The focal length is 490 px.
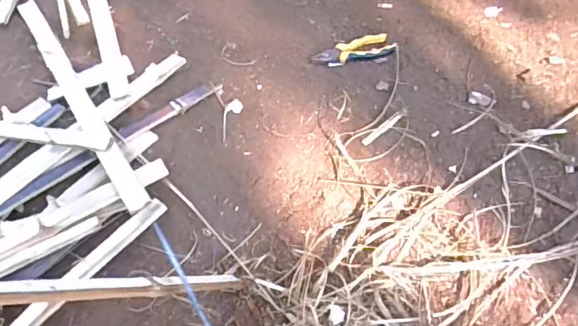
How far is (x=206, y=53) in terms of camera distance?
3.147ft

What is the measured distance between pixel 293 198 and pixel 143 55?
16.69 inches

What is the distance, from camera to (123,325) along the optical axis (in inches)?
26.88

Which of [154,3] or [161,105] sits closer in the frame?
[161,105]

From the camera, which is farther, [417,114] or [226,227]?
[417,114]

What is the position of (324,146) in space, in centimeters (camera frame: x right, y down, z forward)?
(6.1, -2.9, 83.8)

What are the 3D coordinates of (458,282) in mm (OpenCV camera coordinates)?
(239, 169, 692)

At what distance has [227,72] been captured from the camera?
36.38 inches

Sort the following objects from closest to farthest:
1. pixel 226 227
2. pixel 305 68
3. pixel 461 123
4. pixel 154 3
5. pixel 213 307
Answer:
pixel 213 307 → pixel 226 227 → pixel 461 123 → pixel 305 68 → pixel 154 3

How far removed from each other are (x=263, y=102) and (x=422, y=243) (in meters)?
0.37

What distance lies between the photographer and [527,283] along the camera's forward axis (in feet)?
2.27

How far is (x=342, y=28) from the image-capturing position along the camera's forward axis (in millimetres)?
988

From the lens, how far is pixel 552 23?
969mm

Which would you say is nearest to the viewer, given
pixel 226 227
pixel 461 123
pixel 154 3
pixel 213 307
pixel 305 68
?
pixel 213 307

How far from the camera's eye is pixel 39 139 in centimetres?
82.6

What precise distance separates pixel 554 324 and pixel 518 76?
17.83 inches

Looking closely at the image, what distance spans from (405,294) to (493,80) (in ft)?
1.50

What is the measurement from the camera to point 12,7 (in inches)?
40.54

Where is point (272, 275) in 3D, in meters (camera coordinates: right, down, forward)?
(-0.025, 0.165, 0.718)

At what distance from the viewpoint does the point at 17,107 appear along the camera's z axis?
0.87 meters

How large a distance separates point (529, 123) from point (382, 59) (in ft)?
0.93

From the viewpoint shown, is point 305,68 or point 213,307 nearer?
point 213,307

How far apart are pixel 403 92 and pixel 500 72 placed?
7.56 inches
